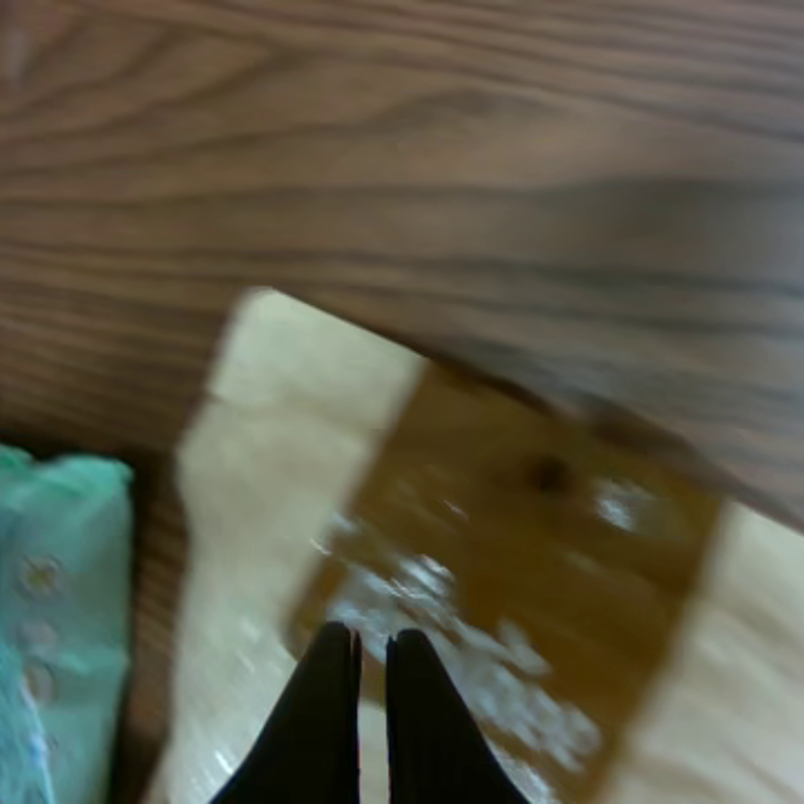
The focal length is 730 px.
Would a robot be mistaken if it reported that the teal packet at [7, 523] appears left of the tan PanTree pouch in the camera image?
(A) no
(B) yes
A
With the least rotation, the arm should get the tan PanTree pouch off the edge of the image. Should the camera yaw right or left?
(A) left
(B) right
A
From the wrist camera's view, on which side of the gripper, left or right, could another object sit without sharing the teal packet at [7, 523]'s side?
(A) right
(B) left
A
